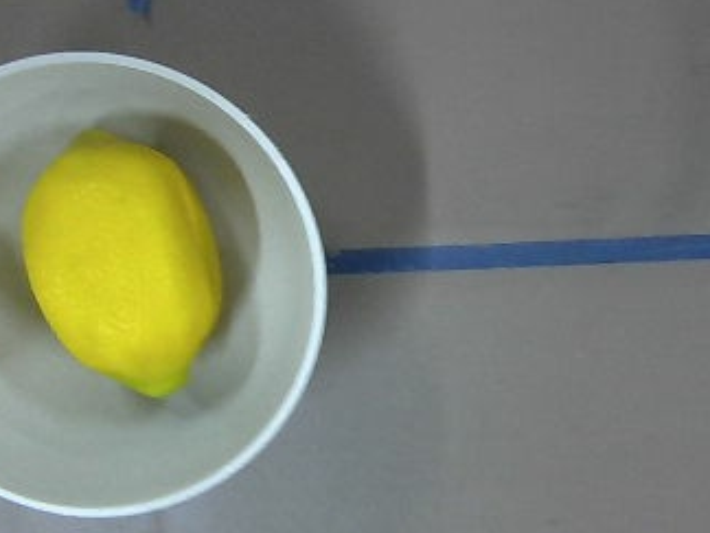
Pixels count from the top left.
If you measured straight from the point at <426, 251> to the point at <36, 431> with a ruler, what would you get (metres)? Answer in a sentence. The point at <426, 251> and the point at <36, 431> are 0.156 m apart.
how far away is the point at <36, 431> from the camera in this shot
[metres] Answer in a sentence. The distance between the camera and the point at <36, 431> comes out to 0.374 m.
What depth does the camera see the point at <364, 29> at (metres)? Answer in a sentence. The distance between the camera and the point at <364, 29> comes out to 0.385 m.
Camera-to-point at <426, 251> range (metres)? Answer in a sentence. The picture puts the point at <426, 251> at a depth of 0.396 m.
